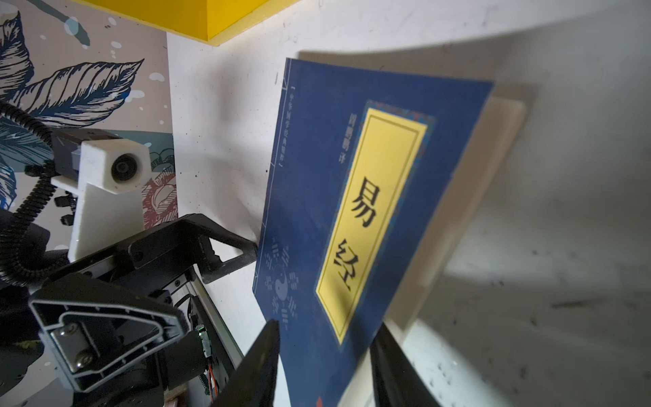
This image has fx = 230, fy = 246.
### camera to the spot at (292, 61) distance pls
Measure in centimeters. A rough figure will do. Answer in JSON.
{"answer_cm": 14}

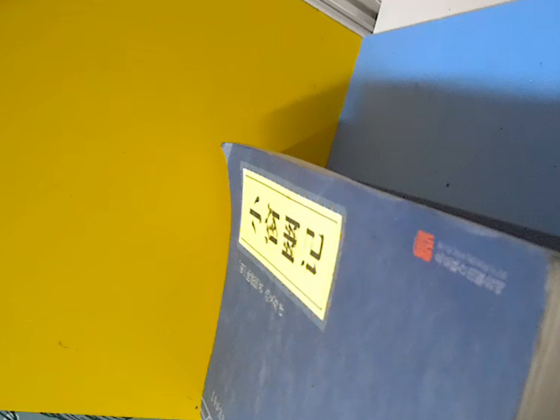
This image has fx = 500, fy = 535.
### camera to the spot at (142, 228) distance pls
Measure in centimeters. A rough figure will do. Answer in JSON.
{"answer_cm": 25}

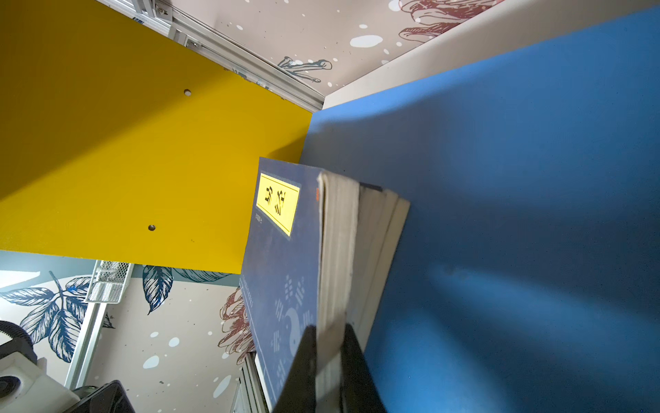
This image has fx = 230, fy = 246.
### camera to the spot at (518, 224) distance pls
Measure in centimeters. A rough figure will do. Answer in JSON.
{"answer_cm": 8}

